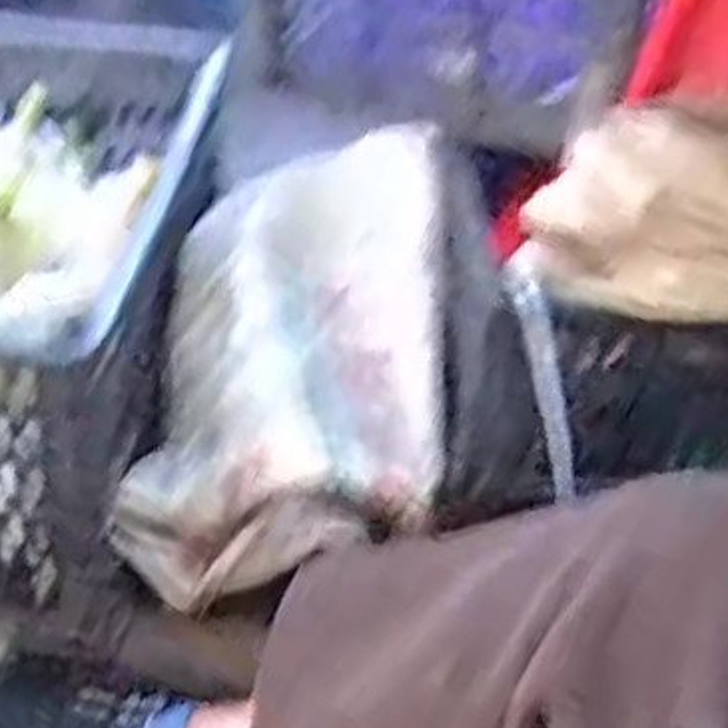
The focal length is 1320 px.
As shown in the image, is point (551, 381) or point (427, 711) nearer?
point (427, 711)

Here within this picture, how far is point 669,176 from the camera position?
722mm

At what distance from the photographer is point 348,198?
103.6cm

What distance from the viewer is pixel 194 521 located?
79.4 cm

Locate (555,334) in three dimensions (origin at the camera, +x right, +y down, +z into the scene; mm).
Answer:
(104, -15, 738)

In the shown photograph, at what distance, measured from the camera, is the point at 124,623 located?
796 mm

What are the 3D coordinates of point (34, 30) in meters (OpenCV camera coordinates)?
(-0.264, -0.263, 1.083)

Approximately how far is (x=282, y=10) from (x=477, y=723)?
0.544 m

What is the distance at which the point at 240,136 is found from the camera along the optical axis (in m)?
1.057

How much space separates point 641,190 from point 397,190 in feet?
1.138

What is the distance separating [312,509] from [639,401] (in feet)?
0.662

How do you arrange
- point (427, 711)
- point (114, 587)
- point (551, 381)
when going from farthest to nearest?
1. point (114, 587)
2. point (551, 381)
3. point (427, 711)

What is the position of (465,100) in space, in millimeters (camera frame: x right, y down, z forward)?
(67, -175, 928)

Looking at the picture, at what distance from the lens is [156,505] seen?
816 mm

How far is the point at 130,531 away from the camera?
0.800m

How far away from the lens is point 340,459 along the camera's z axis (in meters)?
0.778

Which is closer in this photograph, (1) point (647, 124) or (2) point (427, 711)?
(2) point (427, 711)

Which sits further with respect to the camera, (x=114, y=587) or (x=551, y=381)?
(x=114, y=587)

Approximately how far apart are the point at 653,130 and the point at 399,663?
0.336 m

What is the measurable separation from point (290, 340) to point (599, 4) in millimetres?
271

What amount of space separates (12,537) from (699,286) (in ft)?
1.379

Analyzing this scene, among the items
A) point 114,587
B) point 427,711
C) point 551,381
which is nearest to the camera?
point 427,711

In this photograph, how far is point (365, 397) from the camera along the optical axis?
0.820 meters
